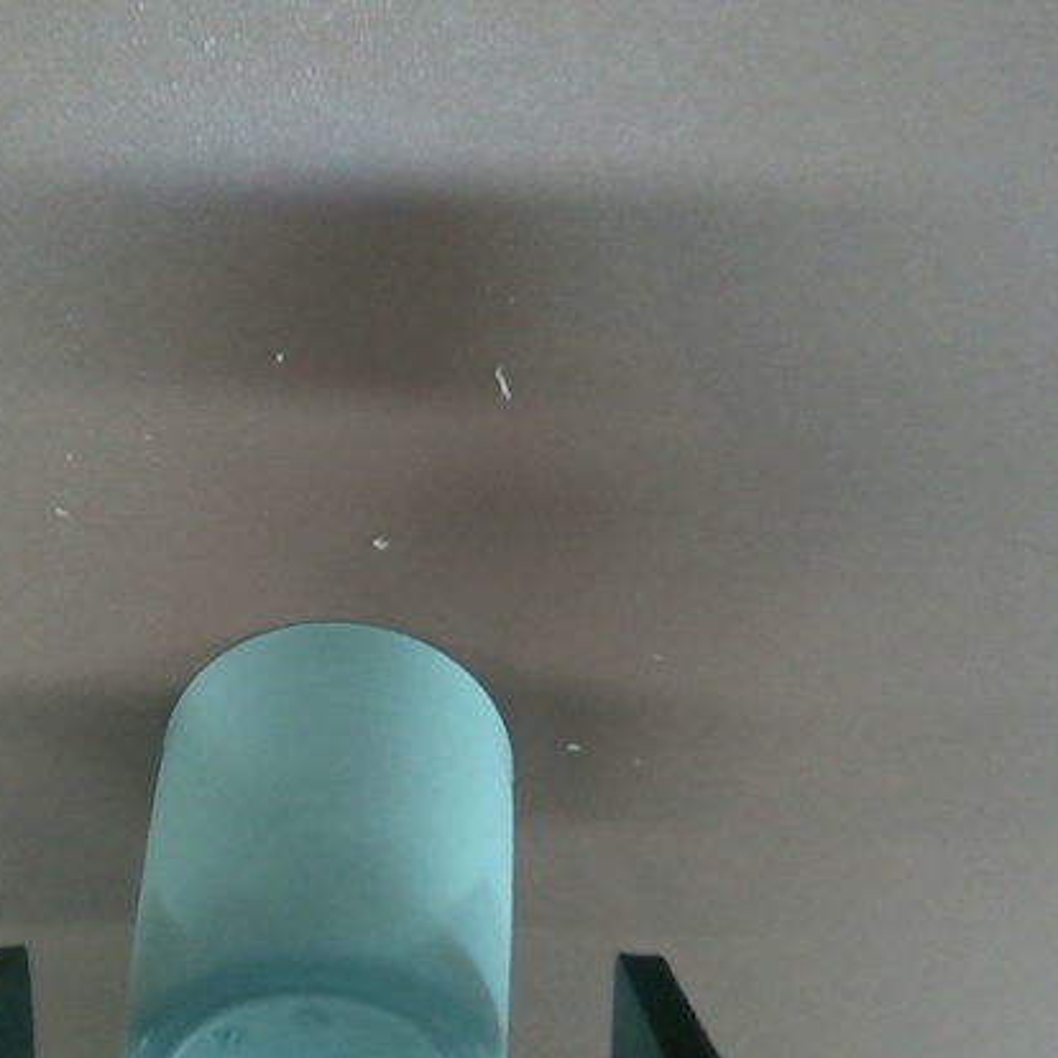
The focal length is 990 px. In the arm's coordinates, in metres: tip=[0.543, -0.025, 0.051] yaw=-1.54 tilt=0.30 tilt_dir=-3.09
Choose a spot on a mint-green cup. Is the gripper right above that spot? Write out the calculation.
Mint-green cup: at (320, 934)
Where the gripper would land: (332, 977)
Error right in the image ~ 0.001 m
Error up in the image ~ 0.028 m
Image right, in the arm's axes = (cos(yaw), sin(yaw)) = (cos(-1.54), sin(-1.54)) = (0.031, -1.000)
Image up, in the arm's axes = (-sin(yaw), cos(yaw)) = (1.000, 0.031)
Move = error right * image right + error up * image up = 0.001 * (0.031, -1.000) + 0.028 * (1.000, 0.031) = (0.028, 0.000) m
New position = tip + move = (0.543, -0.025) + (0.028, 0.000) = (0.571, -0.025) m
Distance to move = sqrt(0.028**2 + 0.000**2) = 0.028 m
Lined up (within 0.02 m)? 0.028 >= 0.02, so no
